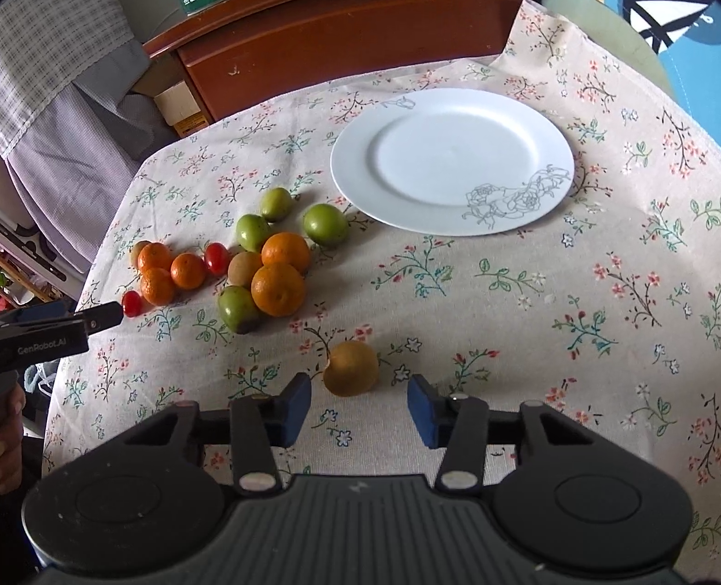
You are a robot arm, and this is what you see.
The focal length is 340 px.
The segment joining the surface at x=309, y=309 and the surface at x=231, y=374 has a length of 0.066 metres.
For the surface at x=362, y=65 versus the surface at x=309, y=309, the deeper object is the surface at x=362, y=65.
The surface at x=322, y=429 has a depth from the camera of 0.175 metres.
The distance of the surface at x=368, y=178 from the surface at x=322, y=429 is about 0.188 metres.
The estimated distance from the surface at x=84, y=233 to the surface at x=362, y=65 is 0.602 metres.
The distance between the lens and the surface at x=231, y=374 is 0.206 metres.
